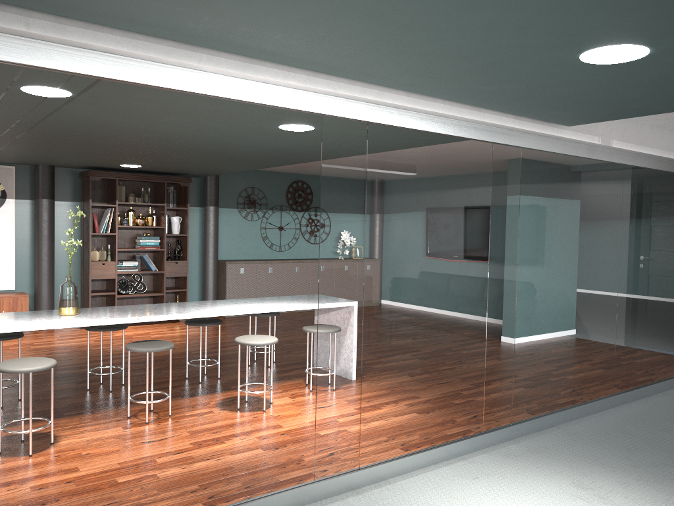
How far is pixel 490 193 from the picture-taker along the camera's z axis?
355cm

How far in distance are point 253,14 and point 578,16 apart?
105 cm

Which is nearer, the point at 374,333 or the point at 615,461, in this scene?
the point at 374,333

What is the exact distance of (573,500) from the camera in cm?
293

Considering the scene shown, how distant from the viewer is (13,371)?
3.26m

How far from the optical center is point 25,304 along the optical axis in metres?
6.99

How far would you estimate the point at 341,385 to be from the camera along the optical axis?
116 inches

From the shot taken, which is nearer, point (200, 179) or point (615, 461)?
point (615, 461)

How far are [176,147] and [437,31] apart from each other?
147 inches

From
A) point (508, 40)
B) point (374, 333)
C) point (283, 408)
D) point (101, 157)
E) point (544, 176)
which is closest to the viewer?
point (508, 40)

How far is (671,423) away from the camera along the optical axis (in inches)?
164

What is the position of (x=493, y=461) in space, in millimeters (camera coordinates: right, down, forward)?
(916, 1216, 3407)

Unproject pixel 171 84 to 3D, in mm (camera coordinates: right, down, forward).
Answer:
(-659, -670, 2325)

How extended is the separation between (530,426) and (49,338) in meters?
5.35

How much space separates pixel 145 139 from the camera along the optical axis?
15.8ft

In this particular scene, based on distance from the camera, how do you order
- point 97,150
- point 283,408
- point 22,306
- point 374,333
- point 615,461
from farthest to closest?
1. point 22,306
2. point 97,150
3. point 283,408
4. point 615,461
5. point 374,333

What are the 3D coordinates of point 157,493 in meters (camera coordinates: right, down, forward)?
(-0.89, 1.20, 2.91)

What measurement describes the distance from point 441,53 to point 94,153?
4.62m

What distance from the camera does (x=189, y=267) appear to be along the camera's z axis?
28.2 ft

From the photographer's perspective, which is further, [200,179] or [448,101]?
[200,179]

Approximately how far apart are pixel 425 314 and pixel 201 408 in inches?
76.9

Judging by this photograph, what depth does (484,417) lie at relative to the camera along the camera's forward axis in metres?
3.62

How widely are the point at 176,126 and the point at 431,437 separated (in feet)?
8.89
